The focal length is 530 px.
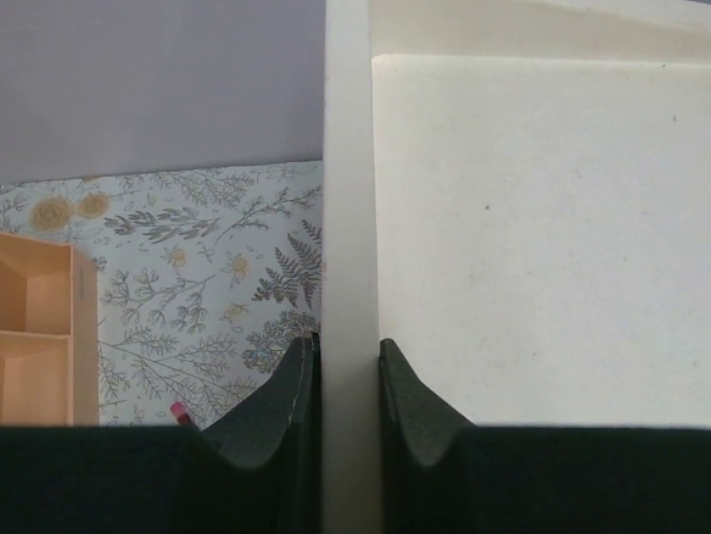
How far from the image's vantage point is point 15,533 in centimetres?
3.0

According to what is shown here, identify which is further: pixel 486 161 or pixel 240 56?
pixel 240 56

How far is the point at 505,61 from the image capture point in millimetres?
208

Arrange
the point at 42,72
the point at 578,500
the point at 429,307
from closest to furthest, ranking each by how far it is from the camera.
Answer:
the point at 578,500 → the point at 429,307 → the point at 42,72

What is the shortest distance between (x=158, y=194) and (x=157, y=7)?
18.8 centimetres

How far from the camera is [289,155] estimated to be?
1.685ft

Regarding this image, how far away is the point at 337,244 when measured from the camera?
0.444ft

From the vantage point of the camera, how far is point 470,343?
0.541ft

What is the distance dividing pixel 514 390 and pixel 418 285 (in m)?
0.044

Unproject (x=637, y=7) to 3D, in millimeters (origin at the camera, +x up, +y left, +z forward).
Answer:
(101, -110, 203)

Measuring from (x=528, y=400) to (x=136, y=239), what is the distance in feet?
1.370

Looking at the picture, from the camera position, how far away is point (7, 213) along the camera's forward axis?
49.9 cm

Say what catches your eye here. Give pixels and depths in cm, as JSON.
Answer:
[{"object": "peach compartment tray", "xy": [11, 333], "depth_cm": 37.7}]

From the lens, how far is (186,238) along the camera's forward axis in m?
0.482

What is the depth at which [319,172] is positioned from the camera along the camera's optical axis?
1.675 feet

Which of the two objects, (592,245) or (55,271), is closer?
(592,245)

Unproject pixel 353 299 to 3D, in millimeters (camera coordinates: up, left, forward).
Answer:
(-8, 0, 129)

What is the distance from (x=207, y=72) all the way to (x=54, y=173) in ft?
0.674
